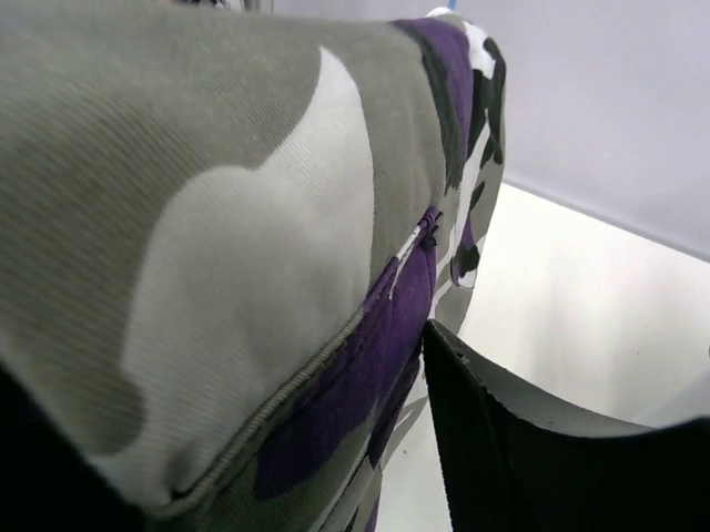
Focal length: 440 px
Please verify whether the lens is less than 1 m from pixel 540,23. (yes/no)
Yes
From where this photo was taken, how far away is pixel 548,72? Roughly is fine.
About 0.48 m
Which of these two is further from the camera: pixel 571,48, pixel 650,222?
Pixel 650,222
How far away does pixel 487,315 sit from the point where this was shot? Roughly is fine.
About 0.45 m
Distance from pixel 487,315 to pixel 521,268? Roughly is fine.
About 0.08 m
